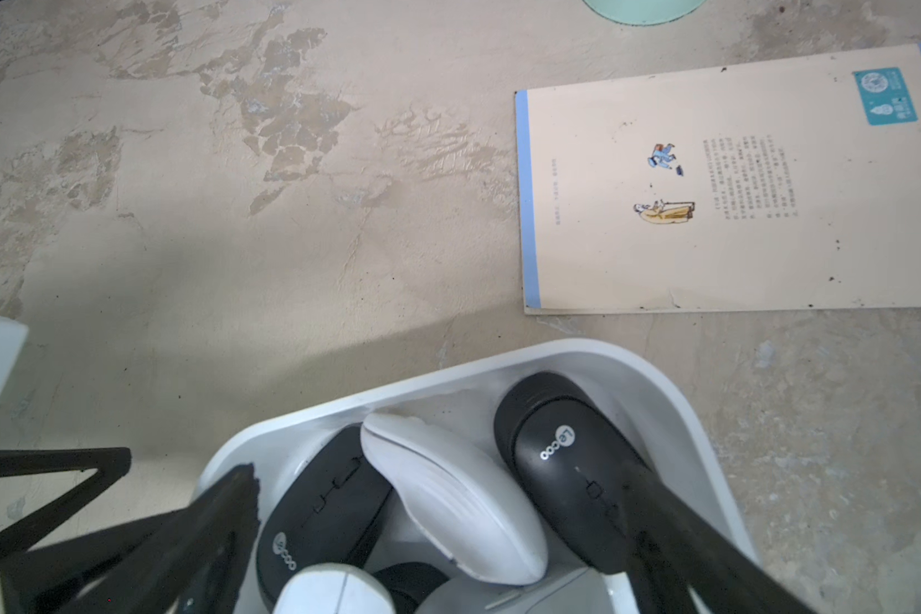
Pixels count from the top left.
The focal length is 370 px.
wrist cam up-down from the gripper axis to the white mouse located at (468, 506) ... Down 2.3 inches
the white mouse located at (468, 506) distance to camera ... 6.0 inches
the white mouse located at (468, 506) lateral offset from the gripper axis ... Right 0.5 inches
